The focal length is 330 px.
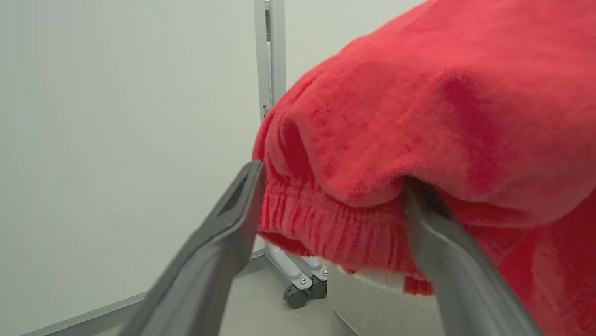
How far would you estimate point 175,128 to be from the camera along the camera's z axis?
0.775 meters

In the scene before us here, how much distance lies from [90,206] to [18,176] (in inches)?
5.43

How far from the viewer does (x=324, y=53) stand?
927mm

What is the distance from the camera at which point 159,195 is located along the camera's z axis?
797mm

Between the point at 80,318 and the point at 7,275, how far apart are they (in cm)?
18.2

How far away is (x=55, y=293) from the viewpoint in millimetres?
730

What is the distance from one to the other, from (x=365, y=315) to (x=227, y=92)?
580 millimetres

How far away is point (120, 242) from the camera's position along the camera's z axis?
776mm

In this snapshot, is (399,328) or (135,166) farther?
(135,166)

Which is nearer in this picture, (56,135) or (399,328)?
(399,328)

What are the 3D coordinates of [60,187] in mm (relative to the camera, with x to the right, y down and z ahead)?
(-471, 39, 686)

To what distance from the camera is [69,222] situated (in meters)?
0.710

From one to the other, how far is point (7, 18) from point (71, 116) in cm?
19.0

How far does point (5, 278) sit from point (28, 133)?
0.294 metres

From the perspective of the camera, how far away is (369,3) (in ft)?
3.185

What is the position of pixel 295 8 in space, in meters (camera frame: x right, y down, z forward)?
(-0.005, -0.417, 0.855)

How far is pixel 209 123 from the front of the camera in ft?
2.668

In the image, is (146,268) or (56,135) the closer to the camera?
(56,135)

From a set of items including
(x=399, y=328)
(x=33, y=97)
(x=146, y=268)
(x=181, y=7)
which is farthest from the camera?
(x=146, y=268)

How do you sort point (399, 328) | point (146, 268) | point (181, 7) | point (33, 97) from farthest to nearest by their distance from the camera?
point (146, 268) → point (181, 7) → point (33, 97) → point (399, 328)

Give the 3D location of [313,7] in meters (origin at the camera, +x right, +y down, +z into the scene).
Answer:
(0.043, -0.434, 0.878)

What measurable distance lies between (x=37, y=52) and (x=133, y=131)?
21.5cm

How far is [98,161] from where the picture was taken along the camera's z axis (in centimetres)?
71.0
